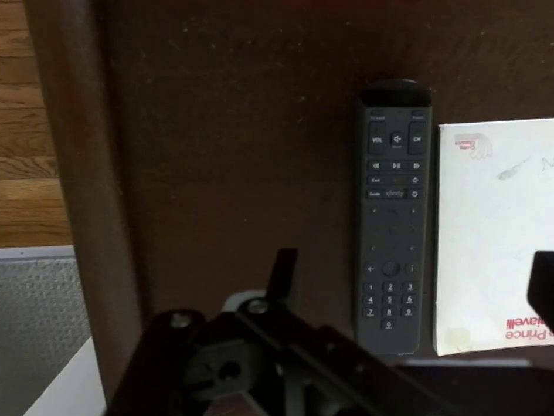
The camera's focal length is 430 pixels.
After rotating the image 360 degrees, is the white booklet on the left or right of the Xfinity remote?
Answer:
Right
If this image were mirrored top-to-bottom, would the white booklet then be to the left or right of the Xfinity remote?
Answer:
Right
